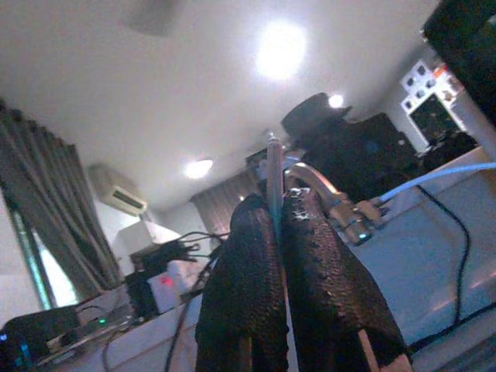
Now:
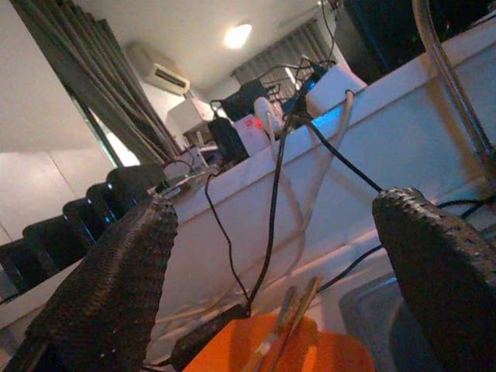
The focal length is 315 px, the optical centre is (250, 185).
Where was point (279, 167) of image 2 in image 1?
[177, 334]
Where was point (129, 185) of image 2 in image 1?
[25, 337]
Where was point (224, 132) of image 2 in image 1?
[138, 288]
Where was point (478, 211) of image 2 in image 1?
out of view
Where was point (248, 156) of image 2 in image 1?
[158, 313]
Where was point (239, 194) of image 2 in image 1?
[139, 357]
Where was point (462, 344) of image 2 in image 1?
on the gripper
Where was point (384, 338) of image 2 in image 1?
out of view
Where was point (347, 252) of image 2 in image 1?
out of view
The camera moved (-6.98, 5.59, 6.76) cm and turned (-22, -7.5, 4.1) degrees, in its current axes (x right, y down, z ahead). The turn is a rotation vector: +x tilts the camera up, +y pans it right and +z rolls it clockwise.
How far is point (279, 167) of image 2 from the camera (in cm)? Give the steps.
Same point in image 1: (177, 334)
Lens distortion: small
Without the rotation = (177, 334) rotated by (22, 7.5, -4.1) degrees = (230, 205)
Shift in x = 230 − 279 = -49 px
Pixels from centre = 230 − 250 = -20 px
Depth = (focal length × move right − pixels from centre × move ahead) / shift = (315 × (-6.98) − (-20) × 6.76) / (-49) = (-2198.7 − (-135.2)) / (-49) = -2063.5 / (-49) = 42.1 cm
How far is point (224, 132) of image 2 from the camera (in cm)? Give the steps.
Same point in image 1: (138, 288)
Lens distortion: small
Without the rotation = (138, 288) rotated by (22, 7.5, -4.1) degrees = (190, 168)
Shift in y = 168 − 132 = 36 px
Pixels from centre = 168 − 185 = -17 px
Depth = (focal length × move down − pixels from centre × move ahead) / shift = (315 × 5.59 − (-17) × 6.76) / 36 = (1760.85 − (-114.92)) / 36 = 1875.77 / 36 = 52.1 cm
